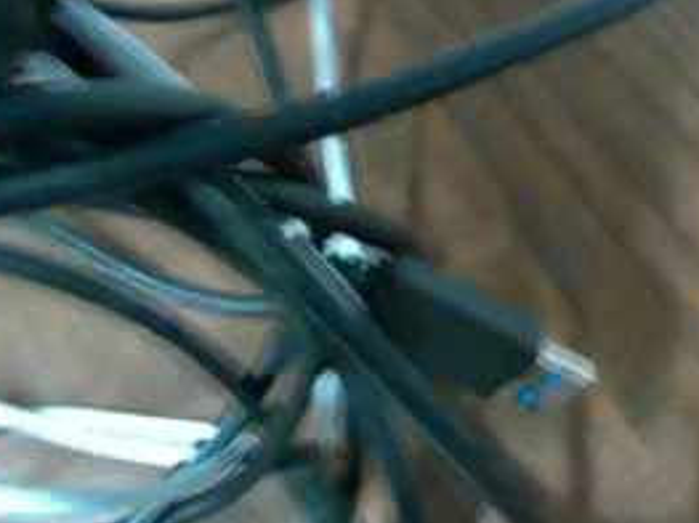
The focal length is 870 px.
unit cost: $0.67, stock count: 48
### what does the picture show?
a tangle of dark and light cables on a brown wood-look surface, with a black usb connector sticking out.

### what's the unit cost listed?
the unit cost is $0.67.

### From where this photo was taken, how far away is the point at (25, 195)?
8.2 cm

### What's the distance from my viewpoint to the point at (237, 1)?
23.4 cm

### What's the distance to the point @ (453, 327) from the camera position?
12.2 cm

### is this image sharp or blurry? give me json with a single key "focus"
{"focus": "blurry"}

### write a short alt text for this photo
a blurry close-up of tangled cables and a black usb connector on a brown surface.

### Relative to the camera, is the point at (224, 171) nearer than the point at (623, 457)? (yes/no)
yes

